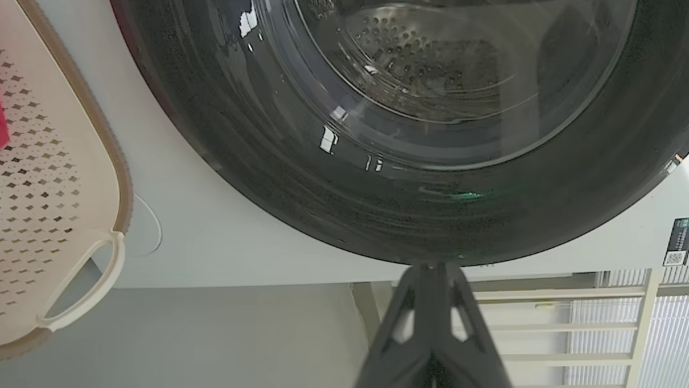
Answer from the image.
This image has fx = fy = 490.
How far from the camera would you say the cream basket located at column 60, row 174 is? No need to be exact. Don't use digits.
twenty-one inches
How far away from the viewer does point column 664, row 386 sit? No need to be exact. Don't use digits.
seventy-nine inches
I'd like the distance from the camera to point column 370, row 159. No need to be exact. Don't use digits.
eighteen inches
Estimate the distance from the camera to point column 306, row 200. No need to be exact. Don't use digits.
nineteen inches
Distance from camera: which is greater, point column 661, row 344 or point column 102, row 9?
point column 661, row 344
